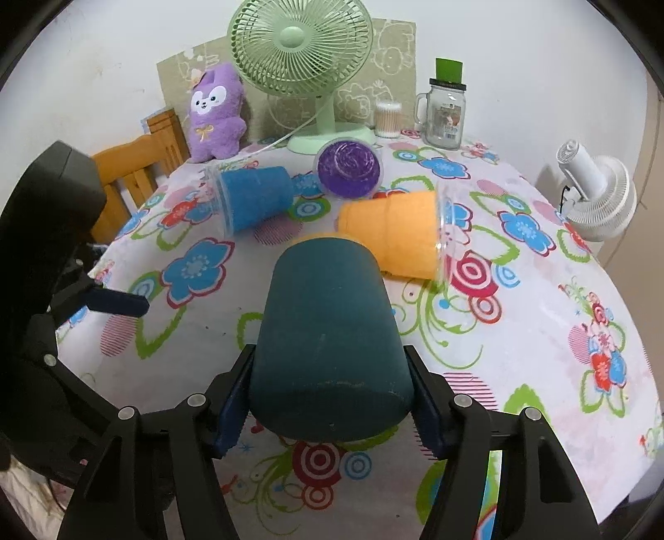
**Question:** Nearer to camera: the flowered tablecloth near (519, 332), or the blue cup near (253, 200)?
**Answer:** the flowered tablecloth

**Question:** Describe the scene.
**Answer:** A black gripper holds a dark teal, cup-shaped object over a table with a floral cloth. Several colorful cups lie on the table, with a plush toy, a green fan and a glass jar behind them. A smaller white fan is off to the right, and a wooden chair is on the left.

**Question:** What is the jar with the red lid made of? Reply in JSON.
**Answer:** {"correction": "the jar's lid is green, not red", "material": "looks like clear glass"}

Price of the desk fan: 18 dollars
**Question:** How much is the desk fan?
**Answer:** 18 dollars

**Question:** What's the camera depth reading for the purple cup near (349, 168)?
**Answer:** 27.9 cm

